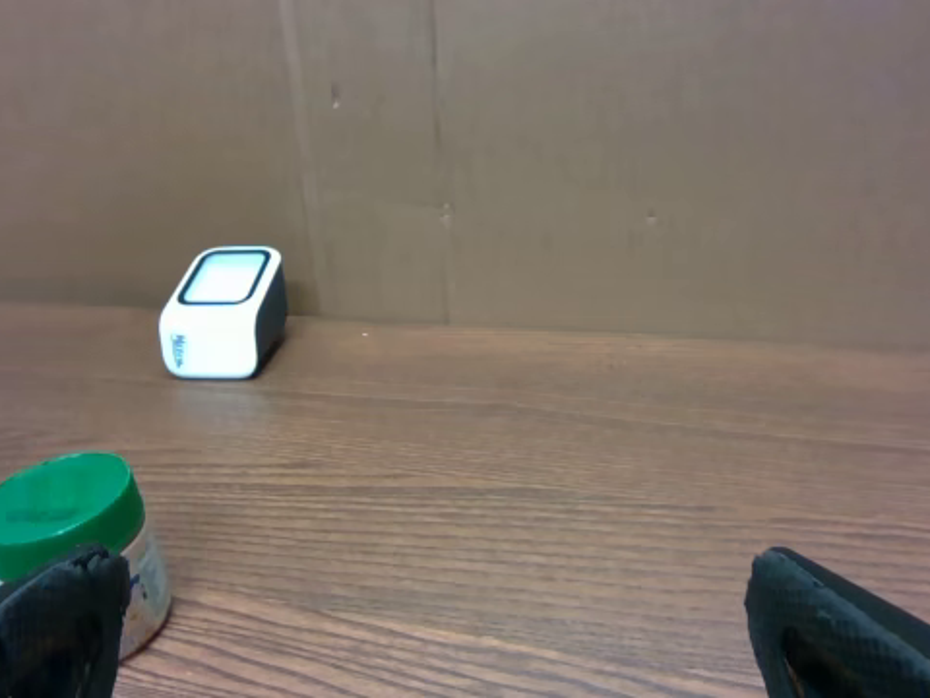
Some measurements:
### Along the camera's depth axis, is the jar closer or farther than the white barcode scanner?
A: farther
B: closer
B

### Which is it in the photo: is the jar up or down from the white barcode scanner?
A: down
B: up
A

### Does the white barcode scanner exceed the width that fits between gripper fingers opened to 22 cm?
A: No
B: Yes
A

